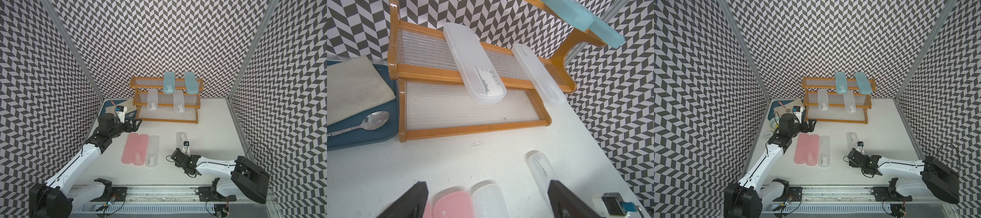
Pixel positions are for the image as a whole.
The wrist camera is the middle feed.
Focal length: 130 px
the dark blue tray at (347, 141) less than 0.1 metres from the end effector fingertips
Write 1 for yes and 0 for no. 0
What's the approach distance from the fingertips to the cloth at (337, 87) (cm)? 21.4 centimetres
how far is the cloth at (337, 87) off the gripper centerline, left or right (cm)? 31.9 centimetres to the left
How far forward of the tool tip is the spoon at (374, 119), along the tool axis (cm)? 17.7 centimetres
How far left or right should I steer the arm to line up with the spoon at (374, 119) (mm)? 230 millimetres to the left
